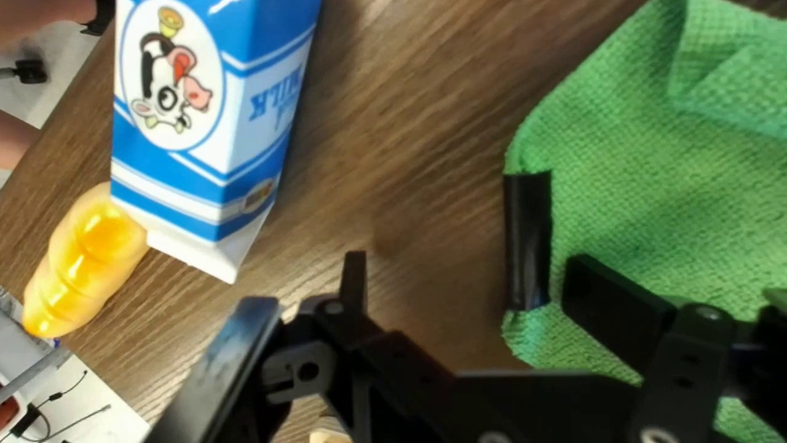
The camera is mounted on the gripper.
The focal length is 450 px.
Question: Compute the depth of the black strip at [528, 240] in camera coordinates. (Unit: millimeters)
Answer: 146 millimeters

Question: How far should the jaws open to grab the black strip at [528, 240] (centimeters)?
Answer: 1.4 centimeters

